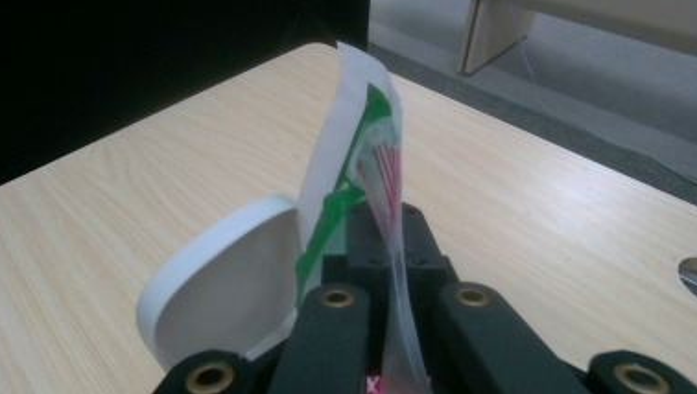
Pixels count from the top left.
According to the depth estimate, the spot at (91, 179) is 40.9 centimetres from the camera.
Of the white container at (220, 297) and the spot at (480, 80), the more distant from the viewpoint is the spot at (480, 80).
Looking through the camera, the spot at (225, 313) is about 14.4 centimetres away.
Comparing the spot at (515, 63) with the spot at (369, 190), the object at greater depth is the spot at (515, 63).
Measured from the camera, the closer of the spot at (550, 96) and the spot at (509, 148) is the spot at (509, 148).
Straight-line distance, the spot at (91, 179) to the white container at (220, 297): 35.6 centimetres.
